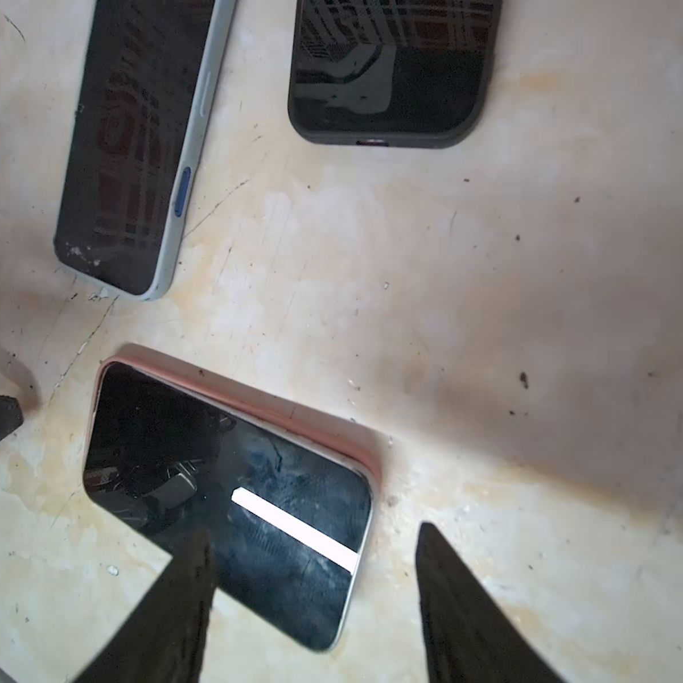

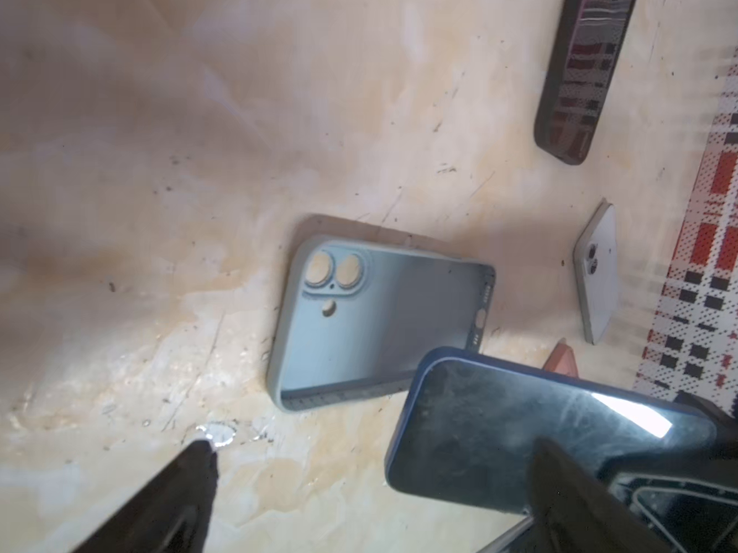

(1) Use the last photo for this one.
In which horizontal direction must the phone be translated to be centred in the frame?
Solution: Left
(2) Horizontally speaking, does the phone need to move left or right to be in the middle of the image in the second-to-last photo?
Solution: Right
